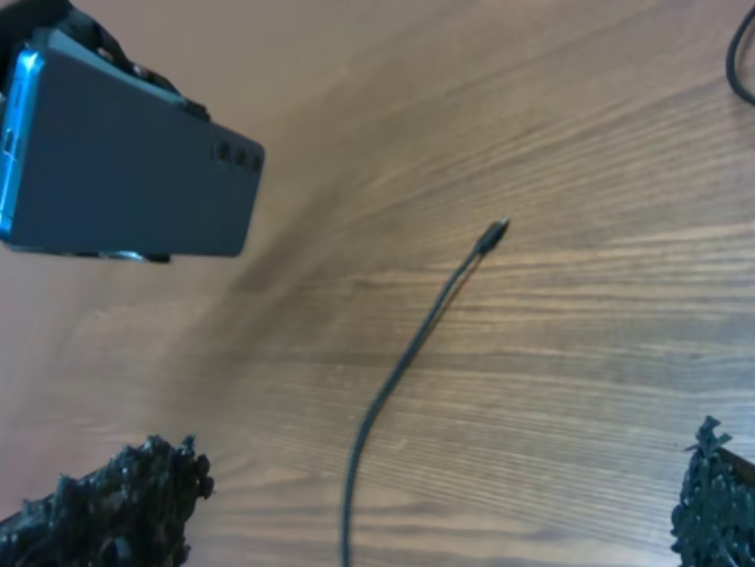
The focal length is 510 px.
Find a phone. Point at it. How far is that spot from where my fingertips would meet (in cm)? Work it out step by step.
Where the fingertips would meet: at (441, 468), depth ≈ 9.5 cm
Phone: at (123, 180), depth ≈ 23.2 cm
Forward = object depth - fingertip depth = 23.2 - 9.5 = 13.7 cm
Right of the fingertips ≈ -14.6 cm
Down from the fingertips ≈ -8.1 cm
Distance = √(forward² + right² + down²) = √(13.7² + (-14.6)² + (-8.1)²) = 21.6 cm
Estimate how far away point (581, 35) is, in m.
0.430
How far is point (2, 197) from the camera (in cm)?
18.8
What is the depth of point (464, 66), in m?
0.519
